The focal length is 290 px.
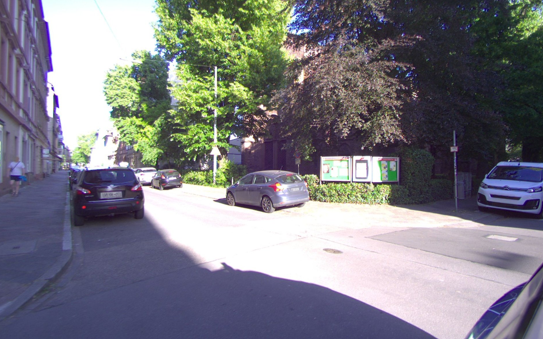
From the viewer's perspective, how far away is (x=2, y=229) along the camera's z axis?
6.49m

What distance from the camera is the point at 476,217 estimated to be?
31.4 feet

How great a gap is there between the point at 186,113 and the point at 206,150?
3.44 m

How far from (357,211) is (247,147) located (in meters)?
30.4

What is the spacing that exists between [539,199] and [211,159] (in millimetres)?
41904

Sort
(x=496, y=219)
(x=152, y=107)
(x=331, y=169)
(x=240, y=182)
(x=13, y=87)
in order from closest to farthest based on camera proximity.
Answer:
(x=496, y=219), (x=240, y=182), (x=331, y=169), (x=13, y=87), (x=152, y=107)

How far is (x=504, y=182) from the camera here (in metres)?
10.5

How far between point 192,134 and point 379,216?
17278mm

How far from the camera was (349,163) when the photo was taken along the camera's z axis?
1268 cm

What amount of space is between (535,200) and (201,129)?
19.9m

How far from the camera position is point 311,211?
9993mm

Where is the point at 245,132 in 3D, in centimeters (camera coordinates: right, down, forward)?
(-239, -322, 2590)

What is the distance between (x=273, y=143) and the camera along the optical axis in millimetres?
37449

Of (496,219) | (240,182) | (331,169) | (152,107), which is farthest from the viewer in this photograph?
(152,107)

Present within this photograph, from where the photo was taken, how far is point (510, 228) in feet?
25.5

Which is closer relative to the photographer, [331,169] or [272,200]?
[272,200]

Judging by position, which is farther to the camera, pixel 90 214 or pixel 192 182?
pixel 192 182

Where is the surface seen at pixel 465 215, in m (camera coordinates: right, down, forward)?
(6.42, 1.46, 9.67)

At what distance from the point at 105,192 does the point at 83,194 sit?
20.1 inches

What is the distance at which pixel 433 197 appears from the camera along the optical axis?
43.3 feet

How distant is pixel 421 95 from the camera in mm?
13114

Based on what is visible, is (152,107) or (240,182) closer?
(240,182)

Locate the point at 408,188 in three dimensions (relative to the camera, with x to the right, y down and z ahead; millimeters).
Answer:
(5784, 757, 12277)
